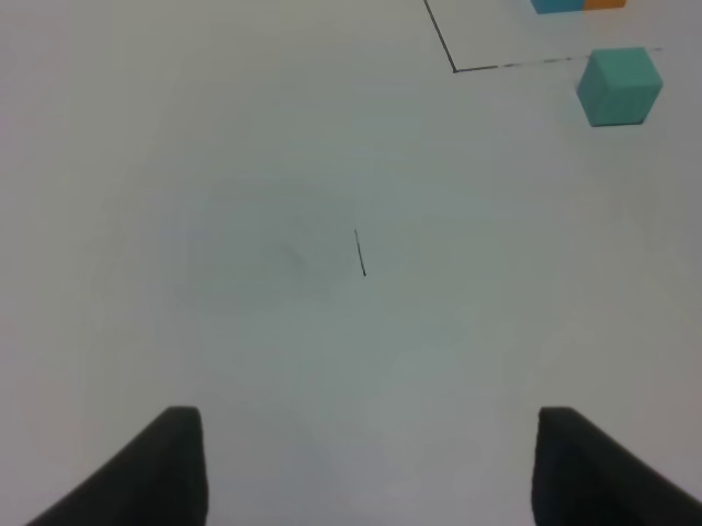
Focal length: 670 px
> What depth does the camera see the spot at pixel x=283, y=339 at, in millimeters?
I'd estimate 371 mm.
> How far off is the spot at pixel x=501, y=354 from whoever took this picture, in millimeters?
Roughly 369 mm from the viewpoint.
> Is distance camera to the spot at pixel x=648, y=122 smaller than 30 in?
Yes.
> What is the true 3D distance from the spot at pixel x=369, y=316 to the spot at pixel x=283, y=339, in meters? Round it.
Roughly 0.05 m.
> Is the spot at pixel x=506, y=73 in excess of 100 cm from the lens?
No.
